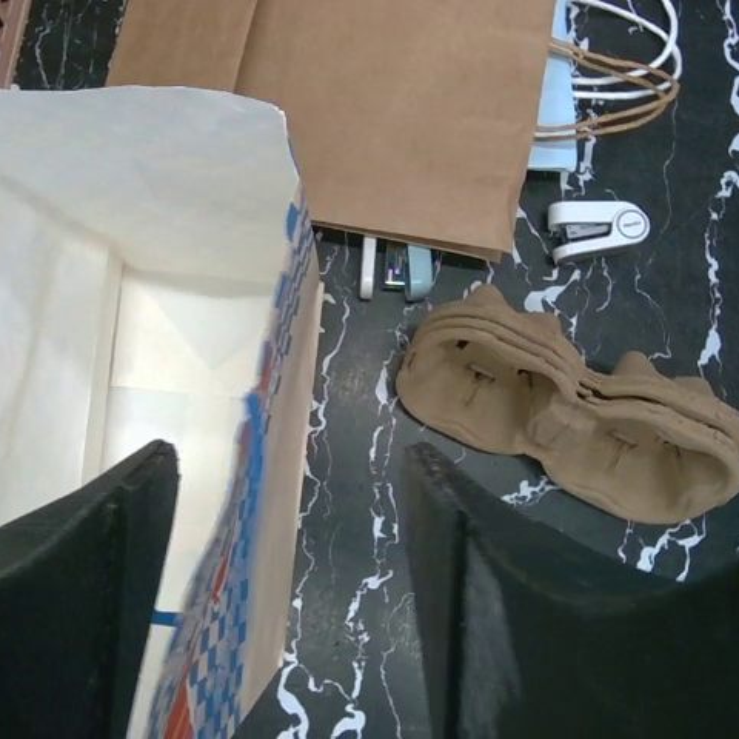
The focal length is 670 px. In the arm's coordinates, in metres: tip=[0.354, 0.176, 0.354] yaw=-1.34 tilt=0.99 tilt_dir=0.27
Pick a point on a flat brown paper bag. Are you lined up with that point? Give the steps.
Flat brown paper bag: at (390, 108)
Spot straight below the gripper: (329, 453)
Gap right in the image ~ 0.045 m
Gap up in the image ~ 0.237 m
Image right, in the arm's axes = (cos(yaw), sin(yaw)) = (cos(-1.34), sin(-1.34)) = (0.229, -0.973)
Image up, in the arm's axes = (-sin(yaw), cos(yaw)) = (0.973, 0.229)
Move = gap right * image right + gap up * image up = 0.045 * (0.229, -0.973) + 0.237 * (0.973, 0.229) = (0.241, 0.010) m
Goal = tip + move = (0.354, 0.176) + (0.241, 0.010) = (0.595, 0.186) m
Distance to move = sqrt(0.241**2 + 0.010**2) = 0.241 m
Lined up (within 0.02 m)? 0.241 >= 0.02, so no
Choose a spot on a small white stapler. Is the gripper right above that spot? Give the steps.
Small white stapler: at (598, 228)
Spot straight below the gripper: (329, 453)
Gap right in the image ~ 0.193 m
Gap up in the image ~ 0.158 m
Image right, in the arm's axes = (cos(yaw), sin(yaw)) = (cos(-1.34), sin(-1.34)) = (0.229, -0.973)
Image up, in the arm's axes = (-sin(yaw), cos(yaw)) = (0.973, 0.229)
Move = gap right * image right + gap up * image up = 0.193 * (0.229, -0.973) + 0.158 * (0.973, 0.229) = (0.198, -0.152) m
Goal = tip + move = (0.354, 0.176) + (0.198, -0.152) = (0.552, 0.024) m
Distance to move = sqrt(0.198**2 + (-0.152)**2) = 0.250 m
Lined up (within 0.02 m)? 0.250 >= 0.02, so no
